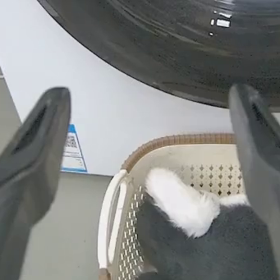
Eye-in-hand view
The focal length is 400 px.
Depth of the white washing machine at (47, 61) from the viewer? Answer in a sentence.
Seen from the camera, the white washing machine at (47, 61) lies at a depth of 18.9 inches.
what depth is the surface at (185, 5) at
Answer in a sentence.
As far as I can tell, the surface at (185, 5) is 15.0 inches from the camera.
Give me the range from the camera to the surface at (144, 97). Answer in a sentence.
The distance from the camera to the surface at (144, 97) is 19.3 inches.
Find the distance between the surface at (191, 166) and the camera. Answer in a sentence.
From where the picture was taken, the surface at (191, 166) is about 20.8 inches away.
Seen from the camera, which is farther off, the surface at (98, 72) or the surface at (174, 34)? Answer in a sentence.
When the surface at (98, 72) and the surface at (174, 34) are compared by camera distance, the farther is the surface at (98, 72).
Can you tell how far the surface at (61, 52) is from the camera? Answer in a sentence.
The surface at (61, 52) has a depth from the camera of 18.3 inches.
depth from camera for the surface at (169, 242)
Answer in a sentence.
In this image, the depth of the surface at (169, 242) is roughly 19.1 inches.
